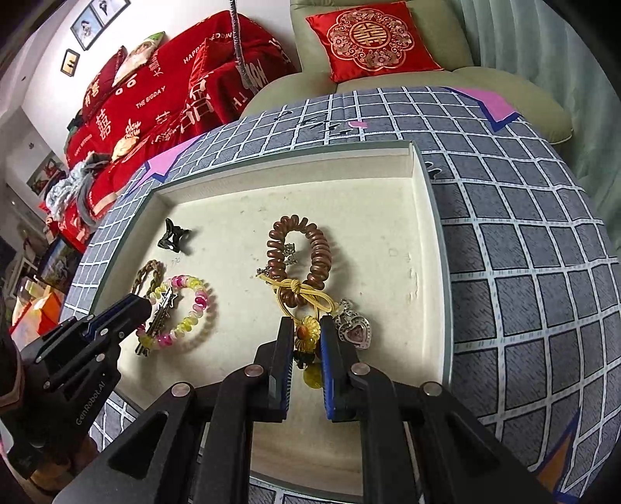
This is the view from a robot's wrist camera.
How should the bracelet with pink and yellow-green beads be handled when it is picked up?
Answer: It should be gripped gently and lifted slowly so that the beads are not pulled loose and the charms do not snag.
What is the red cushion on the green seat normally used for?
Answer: Resting or leaning against comfortably.
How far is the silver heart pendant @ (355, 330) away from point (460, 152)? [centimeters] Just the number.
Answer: 19.4
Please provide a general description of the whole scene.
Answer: A black gripper reaches over a pale, shallow tray holding several pieces of jewellery and a small dark hair clip. The tray rests on a table covered with a grey checked cloth. Behind the table are a green seat with a red cushion and a piece of furniture draped in red patterned fabric.
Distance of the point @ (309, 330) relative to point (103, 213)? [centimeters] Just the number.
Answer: 175.7
